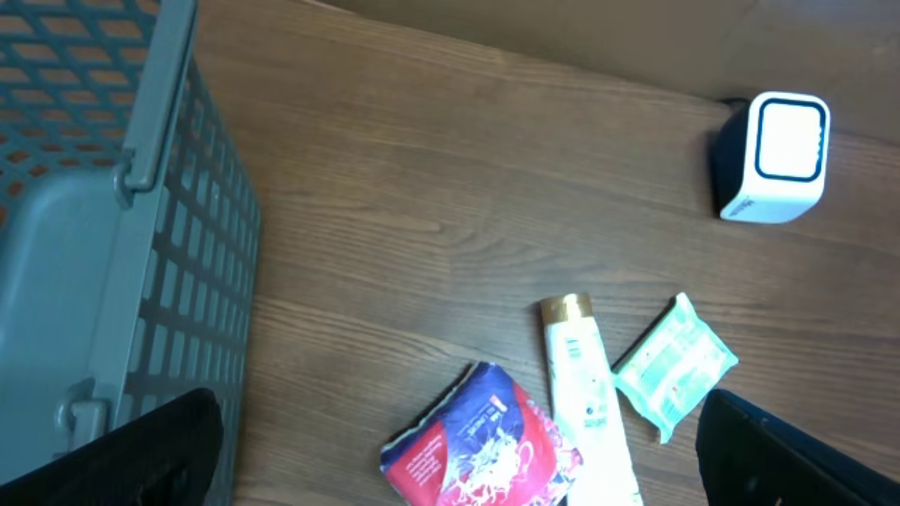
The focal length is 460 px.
- required lateral move for the glossy green tea packet at [677, 364]: Right.
- end-effector offset to the grey basket at [130, 205]: 15 cm left, 0 cm up and 12 cm forward.
- the glossy green tea packet at [677, 364] approach depth from the jaw tips: 29 cm.
